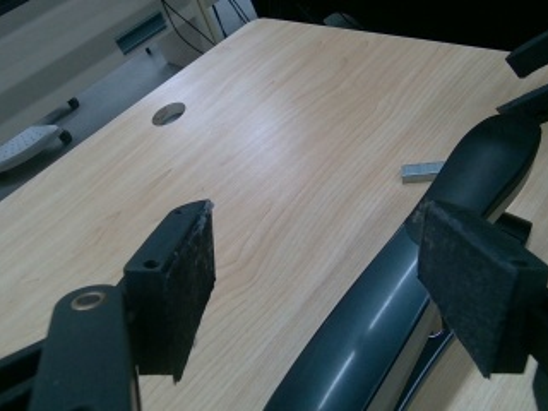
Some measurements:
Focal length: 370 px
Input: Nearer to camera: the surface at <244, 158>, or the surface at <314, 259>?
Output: surface at <314, 259>
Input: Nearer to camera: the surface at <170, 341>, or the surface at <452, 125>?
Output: surface at <170, 341>
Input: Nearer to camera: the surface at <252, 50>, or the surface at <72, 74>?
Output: surface at <252, 50>
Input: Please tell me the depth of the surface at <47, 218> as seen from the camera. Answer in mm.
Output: 430
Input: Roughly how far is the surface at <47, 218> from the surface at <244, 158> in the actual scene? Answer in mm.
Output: 241
